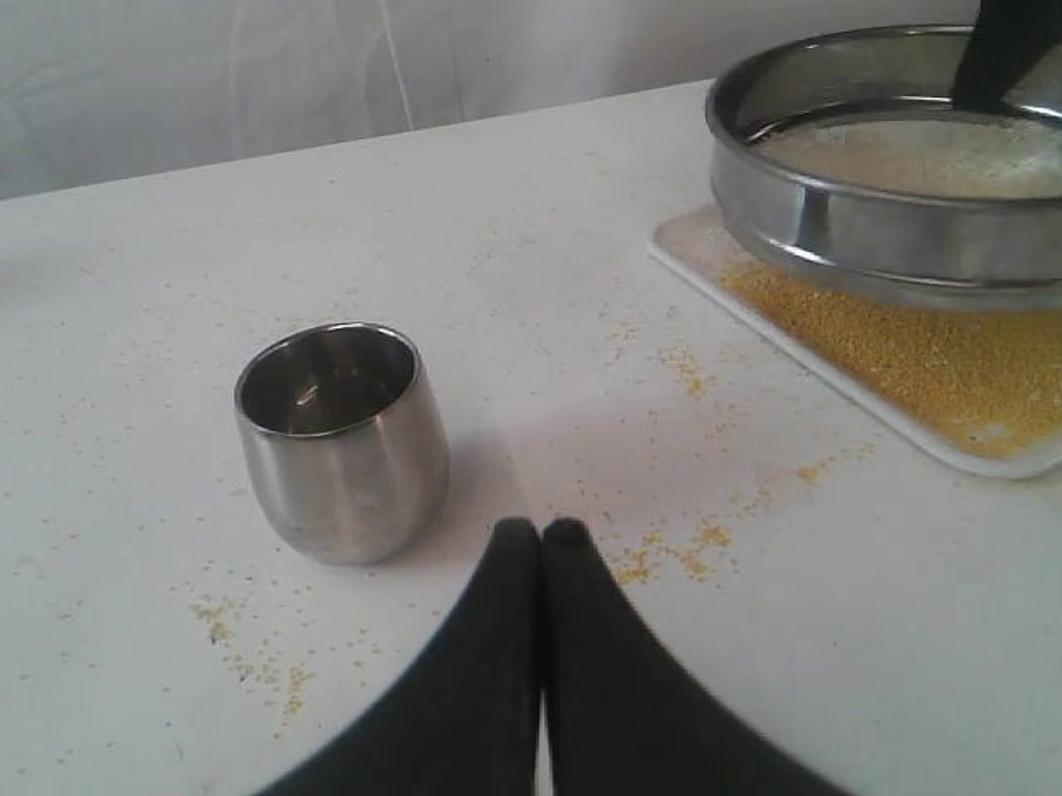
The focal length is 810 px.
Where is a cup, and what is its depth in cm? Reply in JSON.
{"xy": [341, 435], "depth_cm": 26.3}
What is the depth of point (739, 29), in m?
0.757
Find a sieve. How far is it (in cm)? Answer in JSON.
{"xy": [896, 224], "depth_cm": 31.6}
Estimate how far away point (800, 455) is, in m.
0.345
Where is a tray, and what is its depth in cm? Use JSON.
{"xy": [813, 340], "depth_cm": 41.2}
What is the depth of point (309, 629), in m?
0.291
